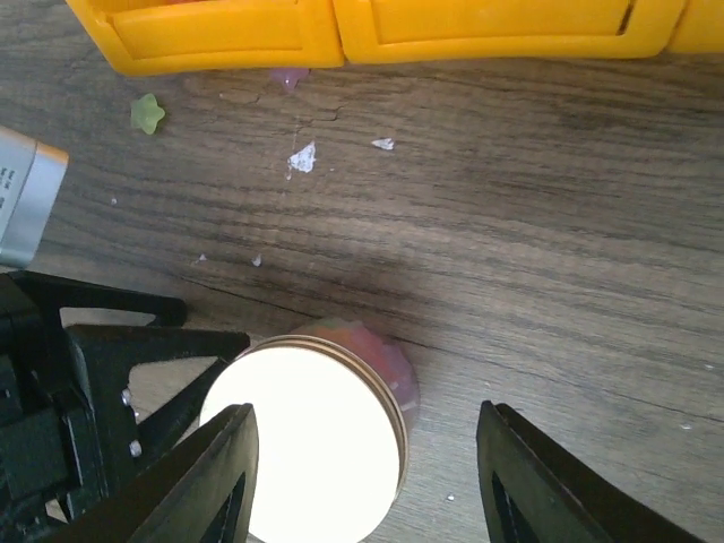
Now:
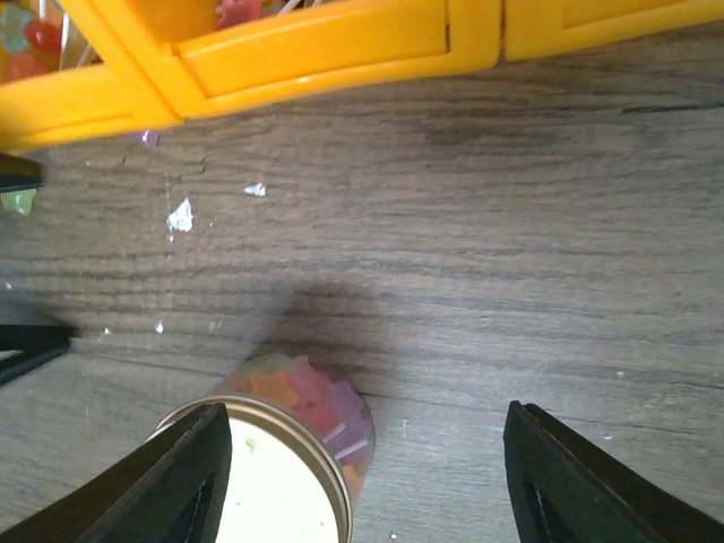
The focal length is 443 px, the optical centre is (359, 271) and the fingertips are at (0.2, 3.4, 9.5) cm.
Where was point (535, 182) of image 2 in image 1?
[657, 175]
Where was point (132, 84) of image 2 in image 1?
[315, 18]
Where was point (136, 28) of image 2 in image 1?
out of view
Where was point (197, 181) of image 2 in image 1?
[327, 127]
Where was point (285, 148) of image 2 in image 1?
[421, 110]
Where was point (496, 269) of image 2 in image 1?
[604, 251]
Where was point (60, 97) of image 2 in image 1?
[236, 21]
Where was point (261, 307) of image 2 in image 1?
[365, 254]
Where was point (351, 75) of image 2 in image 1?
[520, 44]
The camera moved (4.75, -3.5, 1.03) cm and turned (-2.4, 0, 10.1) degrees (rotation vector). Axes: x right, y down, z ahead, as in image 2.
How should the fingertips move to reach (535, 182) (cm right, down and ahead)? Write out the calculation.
In image 1: (657, 175)
Lens distortion: small
With the camera's turn undone = (657, 175) rotated by (2.4, 0, -10.1) degrees = (637, 104)
Shift in x = 637 - 535 = 102 px
Pixels from centre = 637 - 359 = 278 px
Depth = (focal length * move right - pixels from centre * move ahead) / shift = (443 * 4.75 - 278 * 1.03) / 102 = (2104.25 - 286.34) / 102 = 1817.91 / 102 = 17.8 cm
Right of the camera = (x - centre x) * depth / focal length = (535 - 359) * 17.8 / 443 = 7.1 cm
Down from the camera = (y - centre y) * depth / focal length = (182 - 271) * 17.8 / 443 = -3.6 cm
From the fingertips = (right, down, depth) - fingertips = (7.1, -3.6, 17.8) - (0.2, 3.4, 9.5) = (6.9, -7.0, 8.3) cm
Between the fingers? no
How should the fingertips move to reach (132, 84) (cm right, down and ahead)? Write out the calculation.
In image 1: (315, 18)
Lens distortion: small
With the camera's turn undone = (315, 18) rotated by (2.4, 0, -10.1) degrees = (267, 5)
Shift in x = 267 - 132 = 135 px
Pixels from centre = 267 - 359 = -92 px
Depth = (focal length * move right - pixels from centre * move ahead) / shift = (443 * 4.75 - (-92) * 1.03) / 135 = (2104.25 - (-94.76)) / 135 = 2199.01 / 135 = 16.3 cm
Right of the camera = (x - centre x) * depth / focal length = (132 - 359) * 16.3 / 443 = -8.4 cm
Down from the camera = (y - centre y) * depth / focal length = (84 - 271) * 16.3 / 443 = -6.9 cm
From the fingertips = (right, down, depth) - fingertips = (-8.4, -6.9, 16.3) - (0.2, 3.4, 9.5) = (-8.6, -10.3, 6.8) cm
Between the fingers? no
